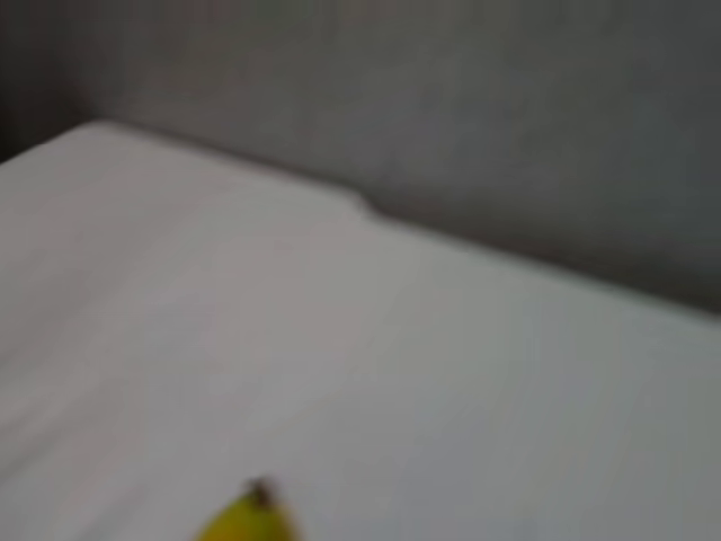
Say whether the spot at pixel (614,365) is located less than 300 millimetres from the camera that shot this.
Nope.
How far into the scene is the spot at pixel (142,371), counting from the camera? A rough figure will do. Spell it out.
Four hundred fifty-eight millimetres.
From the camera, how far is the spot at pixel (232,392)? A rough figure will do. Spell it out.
Four hundred thirty-eight millimetres.
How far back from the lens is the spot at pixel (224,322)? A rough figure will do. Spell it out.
Four hundred ninety-four millimetres.
